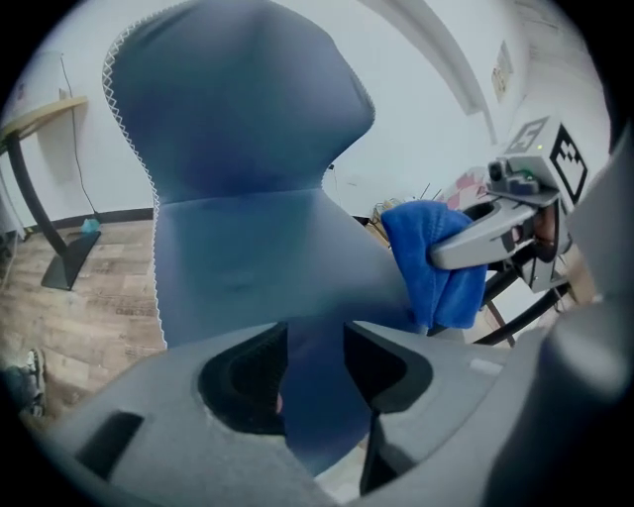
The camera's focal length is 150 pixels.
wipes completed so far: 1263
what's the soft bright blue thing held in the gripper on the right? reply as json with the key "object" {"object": "cloth"}
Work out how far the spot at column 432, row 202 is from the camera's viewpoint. Around 0.118 meters.
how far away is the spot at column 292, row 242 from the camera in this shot Around 0.224 meters.
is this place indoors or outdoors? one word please indoors
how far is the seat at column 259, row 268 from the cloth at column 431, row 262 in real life Around 0.187 meters.
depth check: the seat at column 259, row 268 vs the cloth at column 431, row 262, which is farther The seat.
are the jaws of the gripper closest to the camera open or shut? the jaws of the closest gripper are open.
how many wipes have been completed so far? 1263 wipes have been completed so far.
